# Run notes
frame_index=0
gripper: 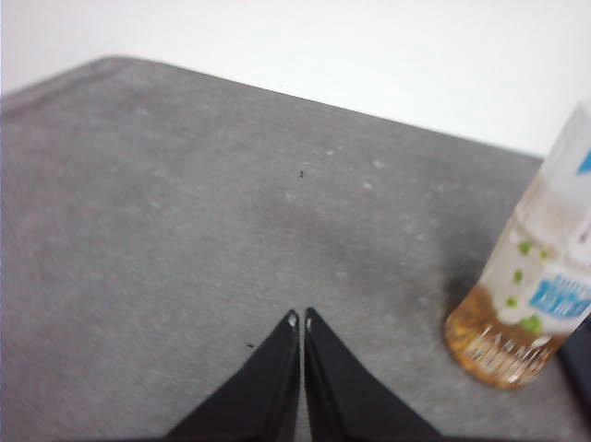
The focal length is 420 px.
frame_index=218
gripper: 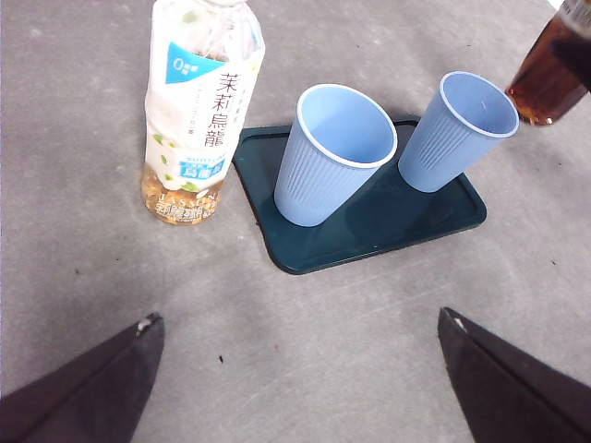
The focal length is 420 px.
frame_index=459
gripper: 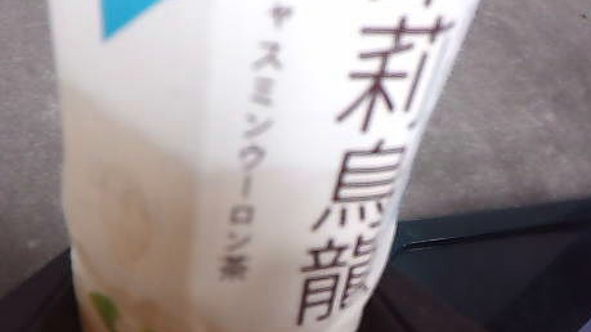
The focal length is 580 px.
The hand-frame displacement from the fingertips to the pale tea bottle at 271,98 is 0.5 centimeters right, 4.9 centimeters up and 4.2 centimeters back.
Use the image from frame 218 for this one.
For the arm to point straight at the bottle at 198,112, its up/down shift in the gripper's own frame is 4.5 centimeters up.
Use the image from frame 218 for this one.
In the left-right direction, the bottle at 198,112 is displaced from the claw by 6.2 centimeters left.
